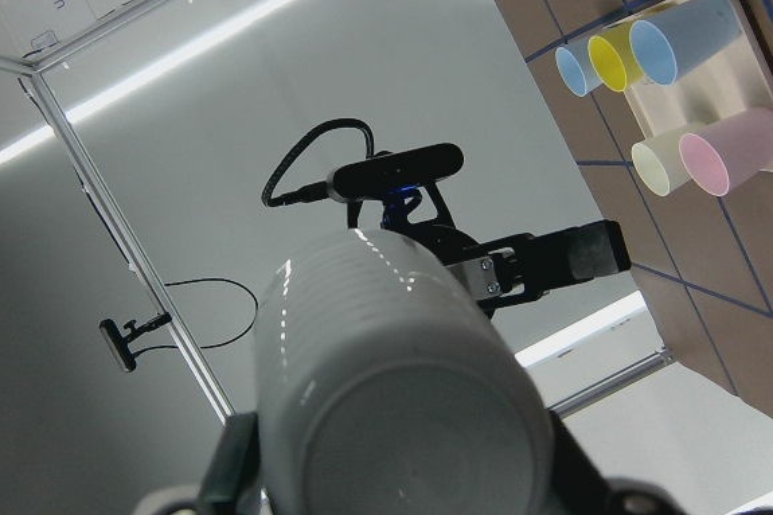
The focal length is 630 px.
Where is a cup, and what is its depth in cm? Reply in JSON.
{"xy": [733, 148], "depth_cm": 63.5}
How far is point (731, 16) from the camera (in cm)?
62.1
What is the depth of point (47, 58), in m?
1.295
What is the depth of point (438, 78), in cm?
253.2
